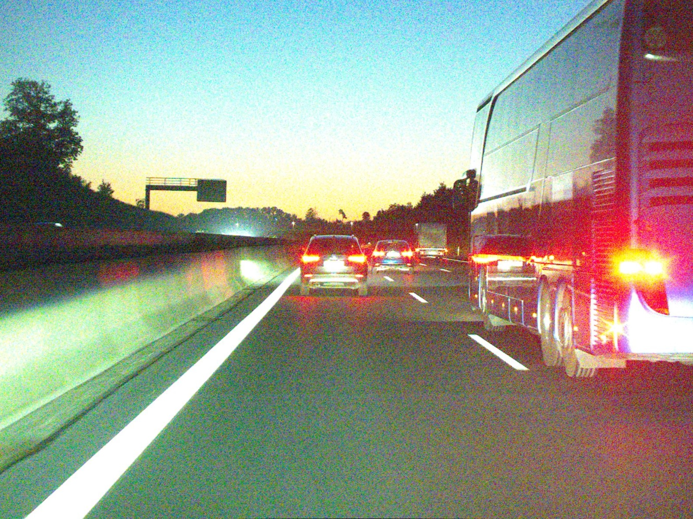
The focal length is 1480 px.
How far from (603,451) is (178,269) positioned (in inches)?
599

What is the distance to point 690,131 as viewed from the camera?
11.8 meters

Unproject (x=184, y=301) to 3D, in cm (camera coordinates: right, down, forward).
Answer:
(-276, 71, 2526)

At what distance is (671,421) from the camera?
40.1 ft

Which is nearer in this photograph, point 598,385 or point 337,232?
point 598,385

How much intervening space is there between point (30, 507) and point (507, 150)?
15.7 m

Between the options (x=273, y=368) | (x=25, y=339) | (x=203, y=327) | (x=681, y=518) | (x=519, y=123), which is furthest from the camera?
(x=203, y=327)

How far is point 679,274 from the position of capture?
1165 cm

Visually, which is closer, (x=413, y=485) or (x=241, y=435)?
(x=413, y=485)

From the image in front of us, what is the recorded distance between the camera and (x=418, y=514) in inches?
320

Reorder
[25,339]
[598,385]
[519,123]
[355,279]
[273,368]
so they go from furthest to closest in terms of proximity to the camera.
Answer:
[355,279]
[519,123]
[273,368]
[598,385]
[25,339]

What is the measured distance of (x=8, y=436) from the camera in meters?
11.1

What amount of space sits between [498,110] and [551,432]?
13767 mm

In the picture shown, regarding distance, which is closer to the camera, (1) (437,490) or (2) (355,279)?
(1) (437,490)

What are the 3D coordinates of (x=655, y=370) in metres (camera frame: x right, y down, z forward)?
(2.96, 1.06, 14.25)

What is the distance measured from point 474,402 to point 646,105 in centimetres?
308

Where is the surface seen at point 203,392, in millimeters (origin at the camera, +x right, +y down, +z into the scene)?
(-1351, 1255, 14064)

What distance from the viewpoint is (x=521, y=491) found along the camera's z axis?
8879 millimetres

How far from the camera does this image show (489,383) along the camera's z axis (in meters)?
15.3

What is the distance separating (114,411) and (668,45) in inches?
214

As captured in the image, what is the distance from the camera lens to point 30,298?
13304 mm

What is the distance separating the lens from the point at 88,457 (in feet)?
32.7

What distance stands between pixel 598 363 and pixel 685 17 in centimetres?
441
